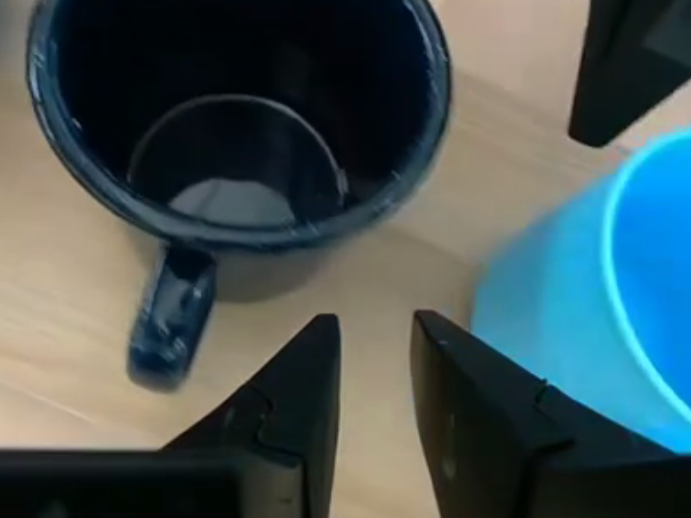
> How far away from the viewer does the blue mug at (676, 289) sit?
approximately 8.9 inches
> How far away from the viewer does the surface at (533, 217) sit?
approximately 9.9 inches
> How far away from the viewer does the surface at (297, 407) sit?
approximately 2.7 inches
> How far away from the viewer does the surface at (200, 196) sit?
approximately 8.4 inches
